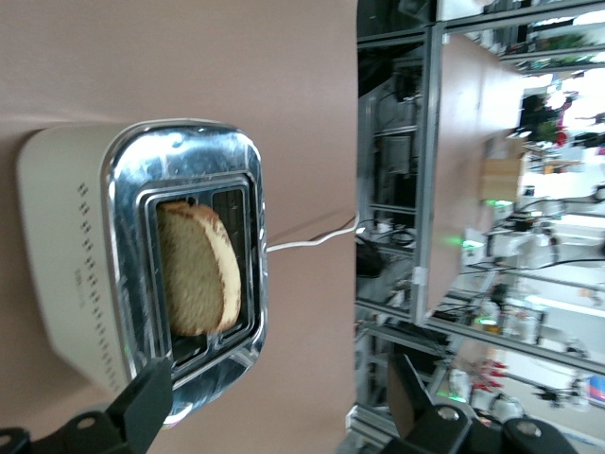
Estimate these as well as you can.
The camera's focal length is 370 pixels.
Can you tell how far the bread located at (194,270) is from the camera? Tell me briefly.
=> I'd say 27 centimeters.
Guess how far the toaster located at (66,256) is from the lens. Tell me briefly.
=> Looks like 28 centimeters.
Check if the point at (227,254) is closer to camera than the point at (452,169).
=> yep
Which has the larger distance to the camera, the point at (505,67) or the point at (434,291)? Tell me briefly.
=> The more distant is the point at (505,67).
Camera distance of the point at (120,39)? Tell me briefly.
=> That's 39 centimeters.
